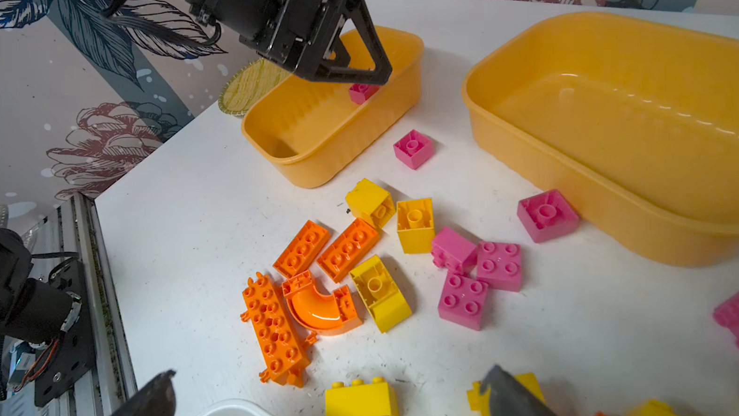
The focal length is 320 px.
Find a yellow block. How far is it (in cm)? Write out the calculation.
Position in the image: (360, 404)
Edges: (325, 406), (395, 398)
Size in pixels = √((395 − 325)² + (406 − 398)²) = 70 px
Actual size ≈ 5.1 cm
Depth = focal length × actual size / size in pixels = 320 × 5.1 / 70 = 23.3 cm
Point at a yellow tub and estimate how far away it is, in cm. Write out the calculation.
Position in the image: (632, 113)
Edges: (607, 233), (650, 23)
Size in pixels = √((650 − 607)² + (233 − 23)²) = 214 px
Actual size ≈ 18.8 cm
Depth = focal length × actual size / size in pixels = 320 × 18.8 / 214 = 28.1 cm
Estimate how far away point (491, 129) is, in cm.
29.8
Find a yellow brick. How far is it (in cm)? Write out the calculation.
Position in the image: (369, 201)
Edges: (361, 219), (380, 188)
Size in pixels = √((380 − 361)² + (219 − 188)²) = 36 px
Actual size ≈ 3.7 cm
Depth = focal length × actual size / size in pixels = 320 × 3.7 / 36 = 32.9 cm
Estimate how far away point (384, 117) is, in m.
0.404
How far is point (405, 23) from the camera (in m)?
0.565
